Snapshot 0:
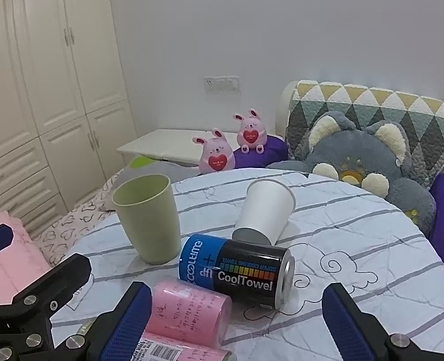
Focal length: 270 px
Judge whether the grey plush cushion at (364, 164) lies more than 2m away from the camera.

no

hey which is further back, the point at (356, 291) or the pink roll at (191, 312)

Seen from the camera, of the point at (356, 291) and the pink roll at (191, 312) the further one is the point at (356, 291).

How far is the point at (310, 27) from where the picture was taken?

The point at (310, 27) appears at a camera distance of 1.036m.

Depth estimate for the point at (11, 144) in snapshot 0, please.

The estimated depth of the point at (11, 144) in snapshot 0 from the camera is 1.365m.

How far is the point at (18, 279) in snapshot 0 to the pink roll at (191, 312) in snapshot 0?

The point at (18, 279) in snapshot 0 and the pink roll at (191, 312) in snapshot 0 are 0.759m apart.

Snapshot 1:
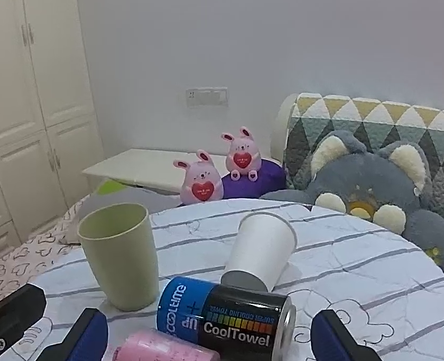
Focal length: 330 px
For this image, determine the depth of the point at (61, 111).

Looking through the camera, the point at (61, 111) is about 1.854m away.

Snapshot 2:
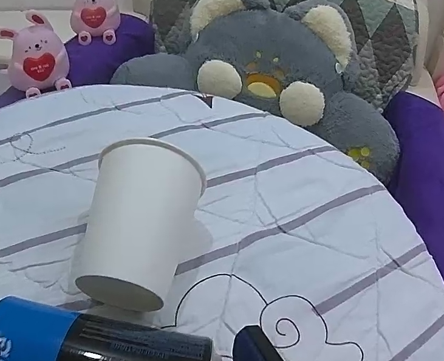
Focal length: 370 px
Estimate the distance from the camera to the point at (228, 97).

The distance between the lens and the point at (228, 97) is 0.774m.

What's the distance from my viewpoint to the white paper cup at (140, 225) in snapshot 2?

The white paper cup at (140, 225) in snapshot 2 is at a depth of 0.195m.

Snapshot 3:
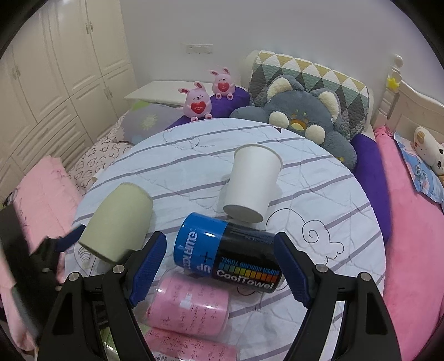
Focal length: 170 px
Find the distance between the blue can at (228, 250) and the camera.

The image puts the blue can at (228, 250) at a depth of 0.147m.

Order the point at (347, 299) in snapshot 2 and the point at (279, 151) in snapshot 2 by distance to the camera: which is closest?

Weighing the point at (347, 299) in snapshot 2 against the point at (279, 151) in snapshot 2 for camera distance, the nearer is the point at (347, 299) in snapshot 2.

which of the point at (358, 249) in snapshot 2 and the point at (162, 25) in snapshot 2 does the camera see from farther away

Comparing the point at (358, 249) in snapshot 2 with the point at (162, 25) in snapshot 2, the object at greater depth is the point at (162, 25) in snapshot 2.

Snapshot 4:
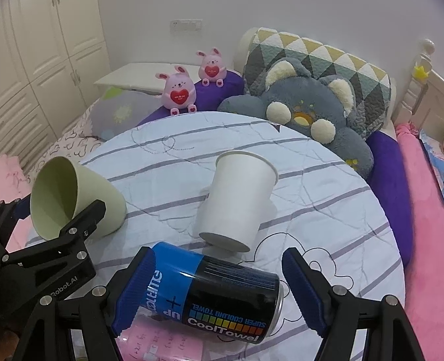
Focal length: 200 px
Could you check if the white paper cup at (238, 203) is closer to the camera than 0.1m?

no

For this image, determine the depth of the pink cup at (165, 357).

The estimated depth of the pink cup at (165, 357) from the camera is 0.096m.

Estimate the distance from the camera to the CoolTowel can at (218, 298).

Seen from the camera, the CoolTowel can at (218, 298) lies at a depth of 0.123m.

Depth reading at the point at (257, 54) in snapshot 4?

The z-distance from the camera to the point at (257, 54) in snapshot 4 is 0.769m.

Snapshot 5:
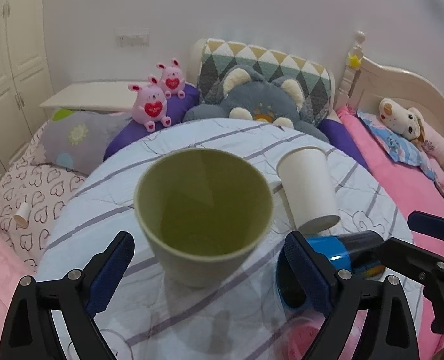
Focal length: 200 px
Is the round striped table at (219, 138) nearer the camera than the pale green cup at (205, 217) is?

no

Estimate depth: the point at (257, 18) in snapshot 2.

The point at (257, 18) in snapshot 2 appears at a camera distance of 0.752m.

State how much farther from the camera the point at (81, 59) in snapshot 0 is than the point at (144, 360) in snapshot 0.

The point at (81, 59) in snapshot 0 is more remote from the camera than the point at (144, 360) in snapshot 0 by 1.496m.

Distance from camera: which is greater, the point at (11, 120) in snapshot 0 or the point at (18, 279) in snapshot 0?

Of the point at (11, 120) in snapshot 0 and the point at (18, 279) in snapshot 0, the one farther from the camera is the point at (11, 120) in snapshot 0.

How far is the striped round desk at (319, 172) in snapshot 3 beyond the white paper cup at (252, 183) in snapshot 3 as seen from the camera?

From the camera, the striped round desk at (319, 172) in snapshot 3 is more distant than the white paper cup at (252, 183) in snapshot 3 by 0.071m.

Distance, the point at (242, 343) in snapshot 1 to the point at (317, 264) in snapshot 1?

The real-world distance between the point at (242, 343) in snapshot 1 and the point at (317, 264) in snapshot 1 is approximately 0.179m.

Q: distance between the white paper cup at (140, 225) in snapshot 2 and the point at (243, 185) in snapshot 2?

The straight-line distance between the white paper cup at (140, 225) in snapshot 2 and the point at (243, 185) in snapshot 2 is 0.123m.

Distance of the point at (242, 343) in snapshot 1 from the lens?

From the lens, the point at (242, 343) in snapshot 1 is about 0.228m away.

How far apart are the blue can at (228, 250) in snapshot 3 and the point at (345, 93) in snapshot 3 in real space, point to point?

Between the blue can at (228, 250) in snapshot 3 and the point at (345, 93) in snapshot 3, the distance is 0.920m.

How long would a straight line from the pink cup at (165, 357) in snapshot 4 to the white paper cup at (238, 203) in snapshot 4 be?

The segment joining the pink cup at (165, 357) in snapshot 4 and the white paper cup at (238, 203) in snapshot 4 has a length of 0.143m.

